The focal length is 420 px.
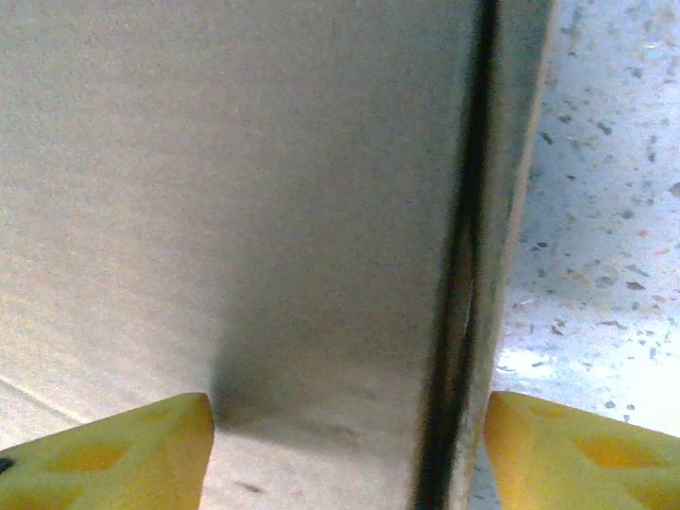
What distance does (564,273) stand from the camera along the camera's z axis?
0.109m

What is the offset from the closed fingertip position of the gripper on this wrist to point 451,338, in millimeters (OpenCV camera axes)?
(27, -14, 17)

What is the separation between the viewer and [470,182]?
0.103 m

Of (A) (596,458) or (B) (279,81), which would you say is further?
(B) (279,81)

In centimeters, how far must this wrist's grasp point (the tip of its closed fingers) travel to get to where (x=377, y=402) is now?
2.5

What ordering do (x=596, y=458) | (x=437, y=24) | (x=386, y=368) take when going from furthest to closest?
(x=386, y=368) > (x=437, y=24) > (x=596, y=458)

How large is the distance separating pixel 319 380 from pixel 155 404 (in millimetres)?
49

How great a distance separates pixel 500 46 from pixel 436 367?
0.079m

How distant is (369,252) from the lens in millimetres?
112

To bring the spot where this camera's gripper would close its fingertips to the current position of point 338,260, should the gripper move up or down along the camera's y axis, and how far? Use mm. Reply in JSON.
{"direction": "up", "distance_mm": 34}

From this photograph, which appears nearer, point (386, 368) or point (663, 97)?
point (663, 97)

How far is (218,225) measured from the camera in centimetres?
12.2

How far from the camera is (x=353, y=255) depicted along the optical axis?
113 millimetres

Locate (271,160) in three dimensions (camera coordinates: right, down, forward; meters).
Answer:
(-0.019, -0.027, 0.113)

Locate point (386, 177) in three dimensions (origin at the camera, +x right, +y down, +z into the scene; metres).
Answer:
(0.011, -0.021, 0.107)

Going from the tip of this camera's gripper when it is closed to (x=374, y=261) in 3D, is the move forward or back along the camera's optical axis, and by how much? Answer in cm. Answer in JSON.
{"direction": "forward", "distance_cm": 2.0}

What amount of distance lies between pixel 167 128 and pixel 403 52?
2.71 inches

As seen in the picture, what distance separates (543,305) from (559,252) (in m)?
0.016

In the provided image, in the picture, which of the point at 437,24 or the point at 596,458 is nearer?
the point at 596,458

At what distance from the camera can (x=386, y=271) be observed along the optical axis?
0.112 meters

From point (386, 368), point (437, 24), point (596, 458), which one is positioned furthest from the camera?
point (386, 368)

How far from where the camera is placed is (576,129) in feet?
0.321

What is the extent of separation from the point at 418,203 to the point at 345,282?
0.029 metres

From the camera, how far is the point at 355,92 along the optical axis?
0.341 ft

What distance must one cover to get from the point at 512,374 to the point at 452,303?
0.036 meters

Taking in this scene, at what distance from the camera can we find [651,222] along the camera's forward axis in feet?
0.318

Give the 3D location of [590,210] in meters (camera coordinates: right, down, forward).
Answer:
(0.061, -0.012, 0.102)
